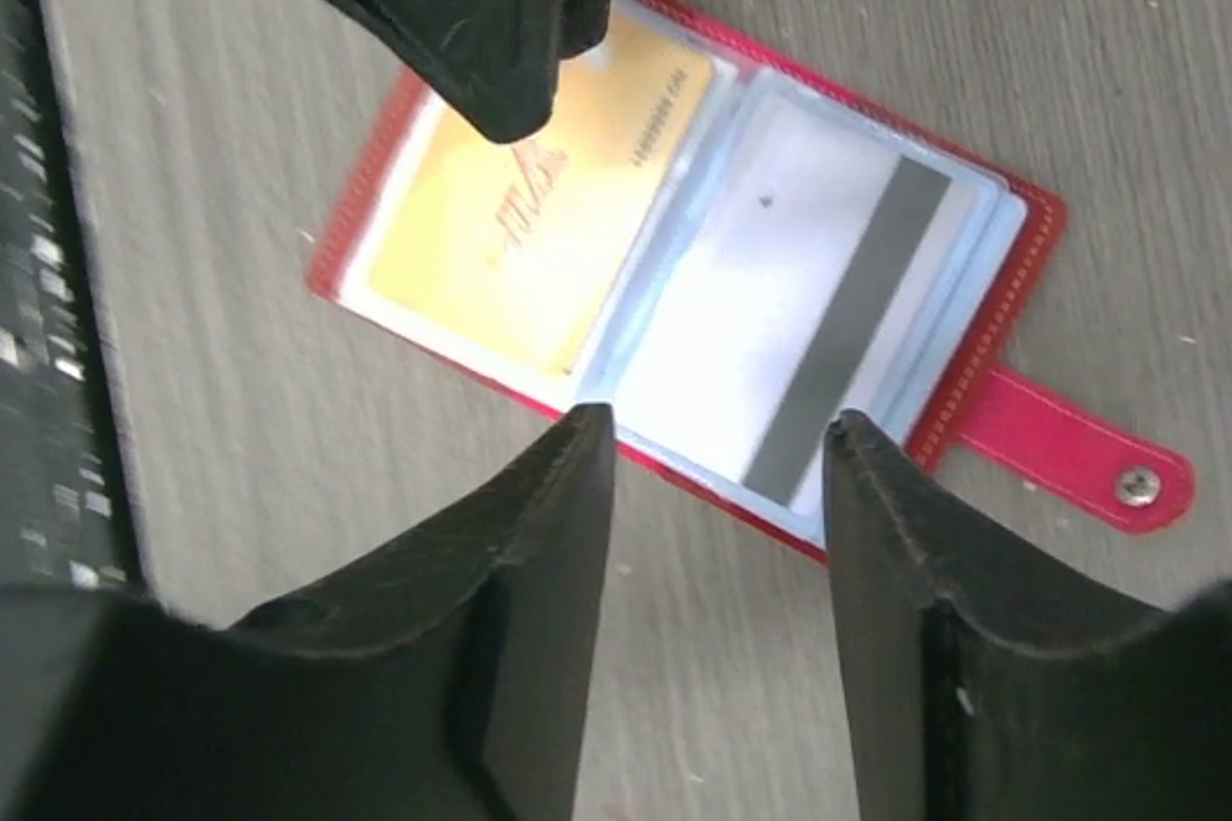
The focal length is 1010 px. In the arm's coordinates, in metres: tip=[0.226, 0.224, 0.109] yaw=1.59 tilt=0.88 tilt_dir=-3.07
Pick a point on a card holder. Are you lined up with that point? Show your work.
Card holder: pixel (734, 260)
Spot straight below the gripper: (741, 388)
Gap right in the picture: about -0.001 m
Gap up in the picture: about 0.029 m
Picture right, in the arm's axes = (cos(yaw), sin(yaw)) = (cos(1.59), sin(1.59)) = (-0.019, 1.000)
Picture up, in the arm's axes = (-sin(yaw), cos(yaw)) = (-1.000, -0.019)
Move = gap right * picture right + gap up * picture up = -0.001 * (-0.019, 1.000) + 0.029 * (-1.000, -0.019) = (-0.029, -0.002) m
Target = tip + move = (0.226, 0.224) + (-0.029, -0.002) = (0.197, 0.222) m
Length of the move = sqrt((-0.029)^2 + (-0.002)^2) = 0.029 m
Lined up (within 0.02 m)? 0.029 >= 0.02, so no
